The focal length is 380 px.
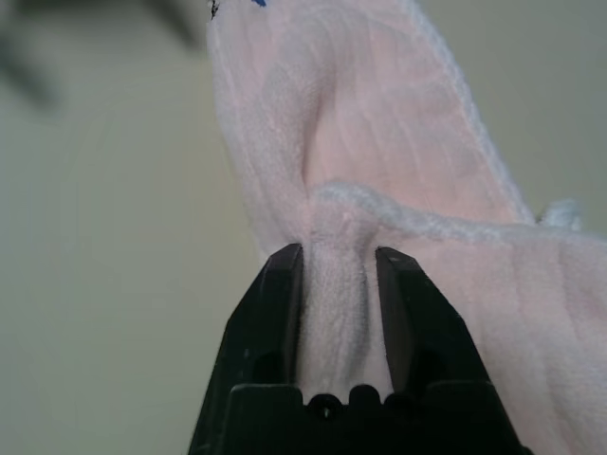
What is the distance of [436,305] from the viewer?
8.8 cm

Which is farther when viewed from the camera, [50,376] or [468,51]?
[468,51]

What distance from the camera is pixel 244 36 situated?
0.154 metres

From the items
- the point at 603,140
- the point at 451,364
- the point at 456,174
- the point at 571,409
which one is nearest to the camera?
the point at 451,364

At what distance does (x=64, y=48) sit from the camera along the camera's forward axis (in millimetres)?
185

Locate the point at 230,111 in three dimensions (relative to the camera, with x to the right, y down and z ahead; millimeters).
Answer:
(-25, -45, 140)

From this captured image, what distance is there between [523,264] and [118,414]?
137 mm

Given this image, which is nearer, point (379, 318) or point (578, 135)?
point (379, 318)

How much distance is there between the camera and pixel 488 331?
0.373 ft

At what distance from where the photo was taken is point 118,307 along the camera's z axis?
127 millimetres

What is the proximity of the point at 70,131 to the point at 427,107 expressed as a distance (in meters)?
0.152

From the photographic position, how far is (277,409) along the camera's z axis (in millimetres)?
63

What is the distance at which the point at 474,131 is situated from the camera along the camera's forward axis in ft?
0.490

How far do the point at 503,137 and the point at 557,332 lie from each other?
10.9cm

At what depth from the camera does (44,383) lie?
11.4 centimetres

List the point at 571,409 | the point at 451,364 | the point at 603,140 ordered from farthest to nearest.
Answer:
the point at 603,140 > the point at 571,409 > the point at 451,364

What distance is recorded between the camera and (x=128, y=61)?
18.5 centimetres

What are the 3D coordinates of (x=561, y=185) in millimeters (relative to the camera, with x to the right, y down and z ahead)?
(124, -21, 173)

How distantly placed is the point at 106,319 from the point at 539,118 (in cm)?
22.4

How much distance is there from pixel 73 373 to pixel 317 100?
0.412 ft

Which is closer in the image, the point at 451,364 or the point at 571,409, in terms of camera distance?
the point at 451,364

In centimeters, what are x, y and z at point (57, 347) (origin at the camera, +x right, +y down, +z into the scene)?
(-7.8, 3.8, 12.0)
